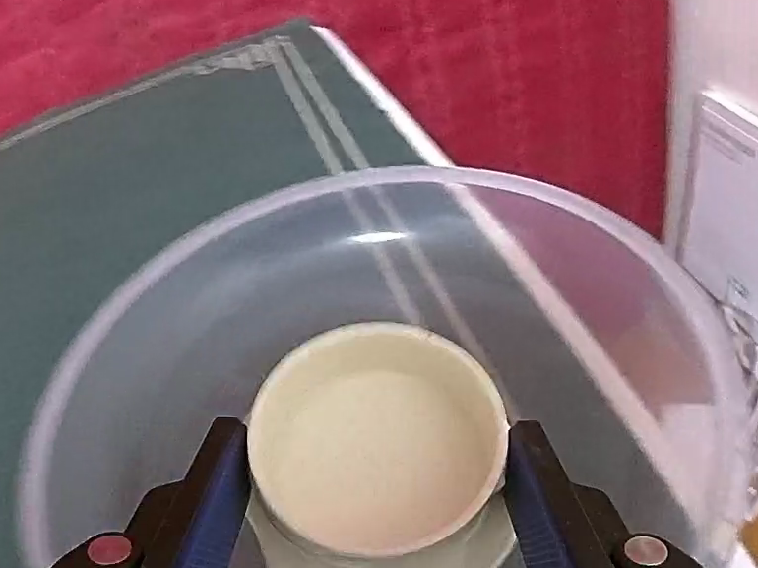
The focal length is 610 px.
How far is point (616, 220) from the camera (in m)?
0.207
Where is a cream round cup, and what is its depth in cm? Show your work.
Pixel: (379, 431)
Endpoints: (248, 441), (506, 441)
Apparent span = 506 - 248 = 258 px
Actual span: about 5.0 cm
Depth = focal length * actual span / apparent span = 610 * 5.0 / 258 = 11.8 cm
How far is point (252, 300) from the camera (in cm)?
24.9
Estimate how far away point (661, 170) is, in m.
0.878
